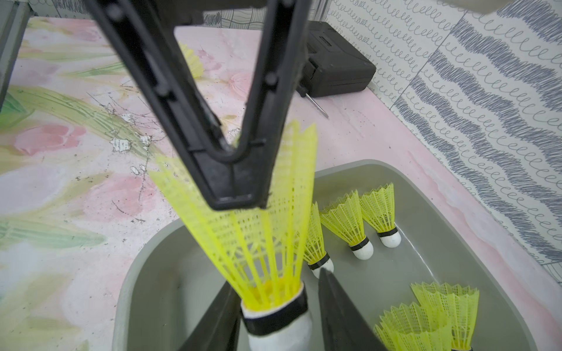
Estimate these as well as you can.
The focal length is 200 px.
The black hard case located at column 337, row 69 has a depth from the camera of 17in.
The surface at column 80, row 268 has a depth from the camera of 8in.
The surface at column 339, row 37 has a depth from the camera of 21in.
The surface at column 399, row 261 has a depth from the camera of 11in.
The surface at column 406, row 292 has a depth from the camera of 10in.
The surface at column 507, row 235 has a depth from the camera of 14in.
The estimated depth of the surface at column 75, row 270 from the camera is 7in.
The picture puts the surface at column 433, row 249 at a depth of 11in.
